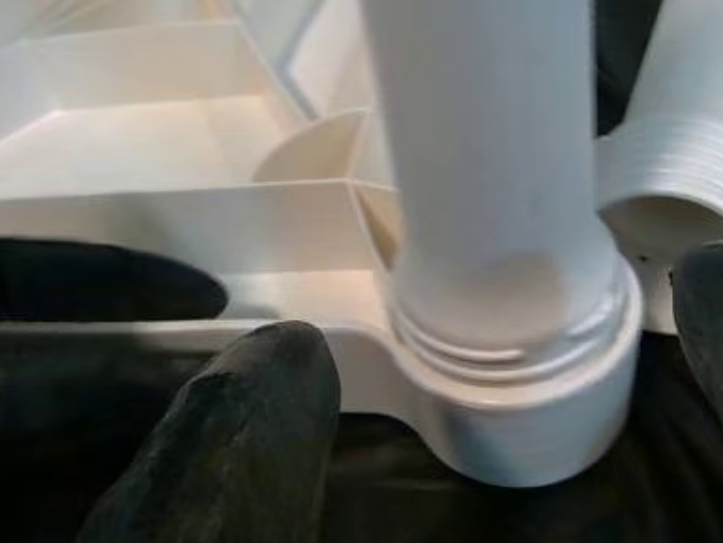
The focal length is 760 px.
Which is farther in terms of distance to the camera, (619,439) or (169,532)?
(619,439)

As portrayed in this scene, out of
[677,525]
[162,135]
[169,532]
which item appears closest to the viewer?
[169,532]

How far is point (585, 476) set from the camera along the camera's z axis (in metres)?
0.174

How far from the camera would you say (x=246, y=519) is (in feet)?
0.224

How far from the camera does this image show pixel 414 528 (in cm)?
17.4

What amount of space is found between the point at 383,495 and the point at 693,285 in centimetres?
10.9

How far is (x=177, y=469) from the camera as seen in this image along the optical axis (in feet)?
0.221

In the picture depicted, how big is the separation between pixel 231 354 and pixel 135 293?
4.53 inches

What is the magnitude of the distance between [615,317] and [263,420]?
3.57 inches

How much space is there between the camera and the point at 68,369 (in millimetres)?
159

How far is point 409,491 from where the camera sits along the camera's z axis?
181 mm

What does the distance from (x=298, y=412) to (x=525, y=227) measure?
0.055m

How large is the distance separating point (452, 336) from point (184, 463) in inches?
3.18

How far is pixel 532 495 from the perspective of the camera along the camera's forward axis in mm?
174

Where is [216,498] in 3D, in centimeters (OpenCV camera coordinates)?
(-1.2, 1.9, 6.6)

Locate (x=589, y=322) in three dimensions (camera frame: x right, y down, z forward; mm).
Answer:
(43, 10, 140)

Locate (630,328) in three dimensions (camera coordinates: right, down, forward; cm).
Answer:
(5.4, 1.1, 14.8)

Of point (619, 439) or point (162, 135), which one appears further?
point (162, 135)

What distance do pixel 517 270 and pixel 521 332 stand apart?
1.5 centimetres

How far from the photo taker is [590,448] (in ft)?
0.525

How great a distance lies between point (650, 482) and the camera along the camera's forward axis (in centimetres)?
16.5

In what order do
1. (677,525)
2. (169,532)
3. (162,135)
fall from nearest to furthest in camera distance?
1. (169,532)
2. (677,525)
3. (162,135)

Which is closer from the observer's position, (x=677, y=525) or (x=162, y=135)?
(x=677, y=525)
